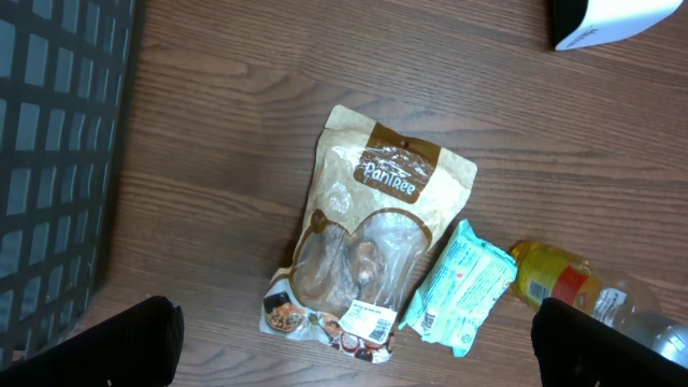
For a robot that picked up the PanTree snack bag at (392, 183), which way would it carry it to reach the white barcode scanner, left or right in the frame?
Right.

As seen in the frame, should the teal packet be carried up or down to reach the PanTree snack bag at (392, 183)?
Up.

Right or left — which way should the gripper go to line up with the teal packet?
Right.

The PanTree snack bag at (392, 183) remains still. In the picture, must the white barcode scanner travel down or up to get to it?
Down.

